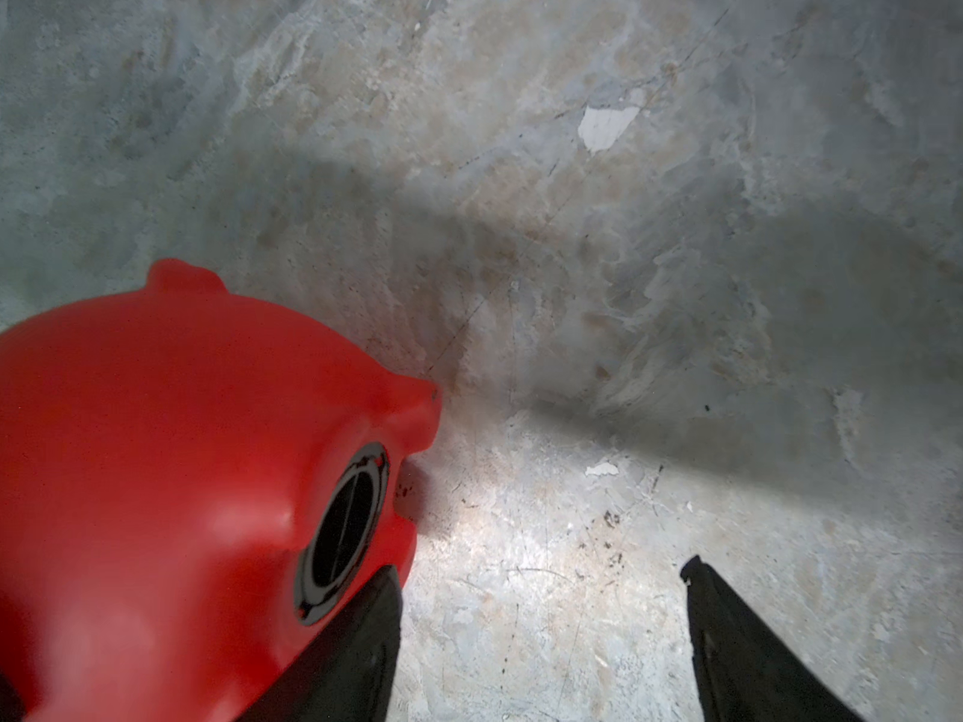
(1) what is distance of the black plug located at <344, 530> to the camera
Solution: around 4.3 in
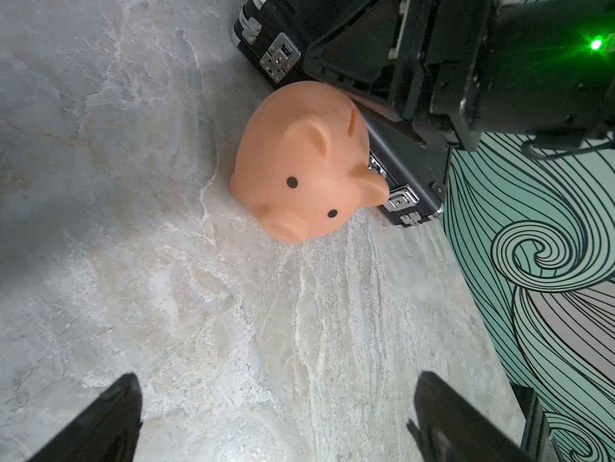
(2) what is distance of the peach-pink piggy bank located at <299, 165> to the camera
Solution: around 7.4 in
